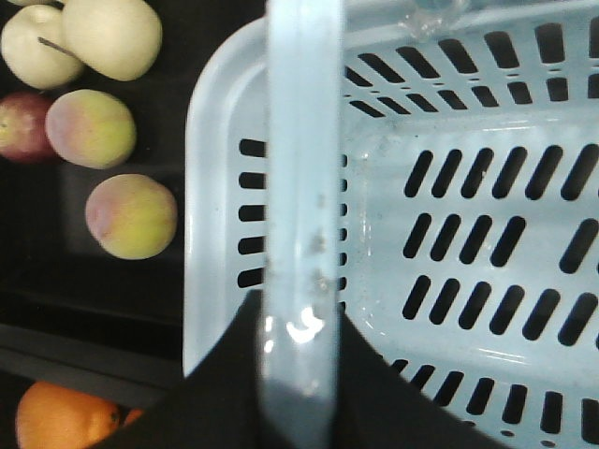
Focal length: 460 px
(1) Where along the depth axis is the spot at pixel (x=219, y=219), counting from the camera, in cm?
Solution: 22.1 cm
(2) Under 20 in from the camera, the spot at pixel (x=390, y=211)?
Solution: yep
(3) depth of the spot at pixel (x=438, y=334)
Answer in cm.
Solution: 29.4 cm
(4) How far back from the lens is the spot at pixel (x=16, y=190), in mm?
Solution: 553 mm
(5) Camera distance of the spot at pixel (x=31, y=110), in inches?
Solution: 17.9 in
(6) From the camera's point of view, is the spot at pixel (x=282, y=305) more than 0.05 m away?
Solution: yep
